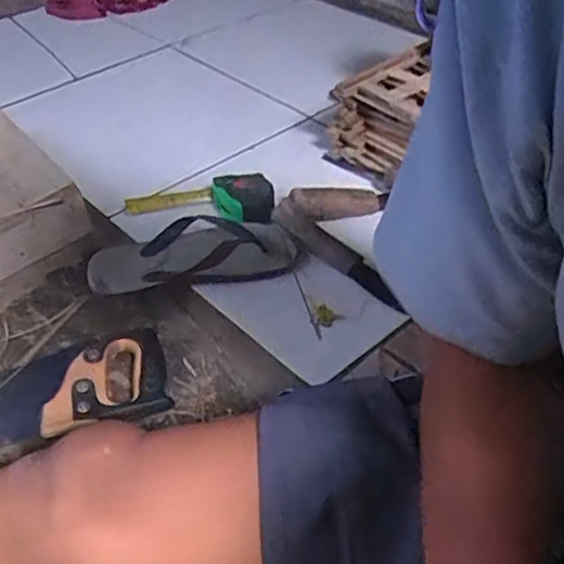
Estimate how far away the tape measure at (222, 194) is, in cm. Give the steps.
Opposite edges: (125, 200), (274, 200)
Real size ≈ 20.9 cm
Apparent size = 274 - 125 = 149 px
Focal length ≈ 630 px
Depth = focal length · real size / apparent size = 630 · 20.9 / 149 = 88.4 cm
